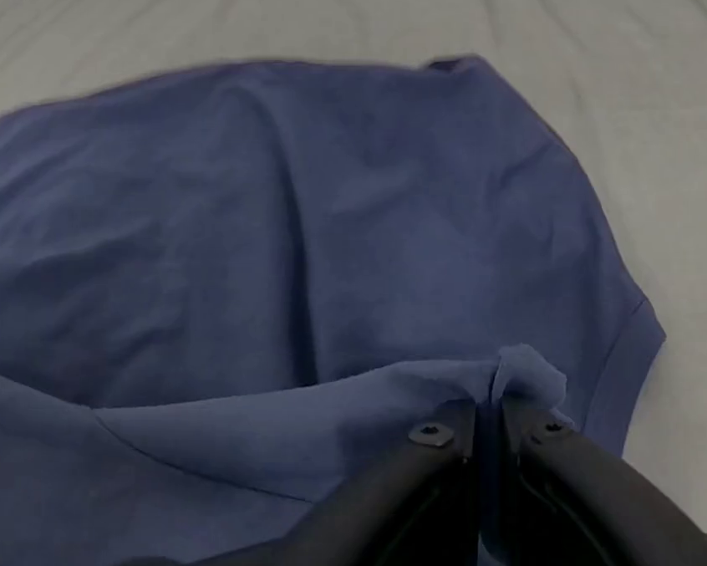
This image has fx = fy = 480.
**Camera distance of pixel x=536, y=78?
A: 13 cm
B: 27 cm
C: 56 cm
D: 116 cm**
B: 27 cm

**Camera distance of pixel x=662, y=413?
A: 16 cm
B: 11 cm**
A: 16 cm

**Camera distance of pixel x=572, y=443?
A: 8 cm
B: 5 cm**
A: 8 cm

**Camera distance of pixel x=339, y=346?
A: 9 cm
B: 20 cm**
B: 20 cm

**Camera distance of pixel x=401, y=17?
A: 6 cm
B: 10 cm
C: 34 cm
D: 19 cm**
C: 34 cm

